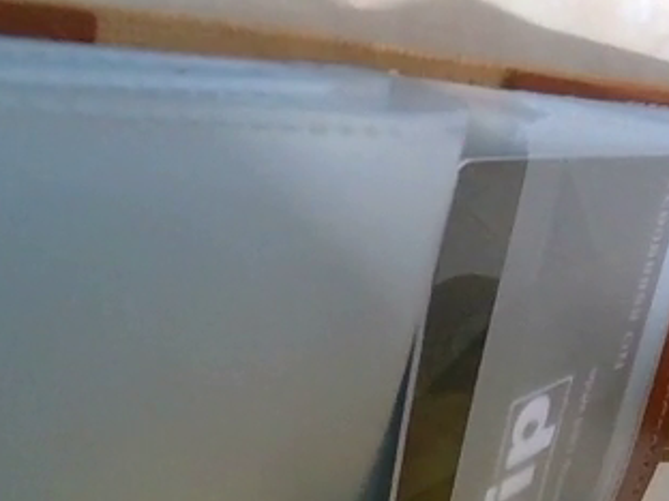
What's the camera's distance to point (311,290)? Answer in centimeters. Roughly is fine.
7
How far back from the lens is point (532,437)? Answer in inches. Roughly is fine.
4
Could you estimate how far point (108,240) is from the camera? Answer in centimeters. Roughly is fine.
6
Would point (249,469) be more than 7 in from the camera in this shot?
no
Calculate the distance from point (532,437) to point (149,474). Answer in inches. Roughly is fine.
2
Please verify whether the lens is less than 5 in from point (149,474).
yes
